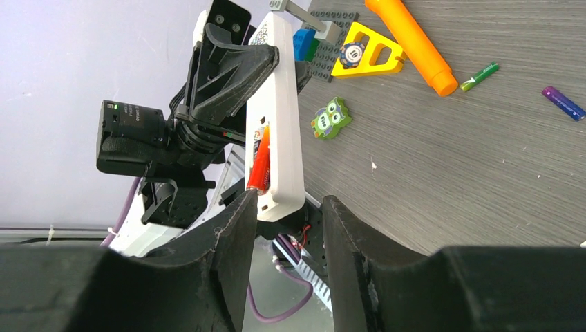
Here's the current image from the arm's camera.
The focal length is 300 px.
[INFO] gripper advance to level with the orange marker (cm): 29.9
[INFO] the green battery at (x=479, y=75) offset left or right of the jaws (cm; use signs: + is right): +22.1
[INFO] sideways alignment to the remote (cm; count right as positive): -0.4
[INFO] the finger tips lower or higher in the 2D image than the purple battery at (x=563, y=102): lower
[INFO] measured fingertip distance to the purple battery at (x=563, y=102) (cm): 31.1
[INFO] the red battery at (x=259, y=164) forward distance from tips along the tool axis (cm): 2.1
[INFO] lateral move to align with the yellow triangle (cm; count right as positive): +11.7
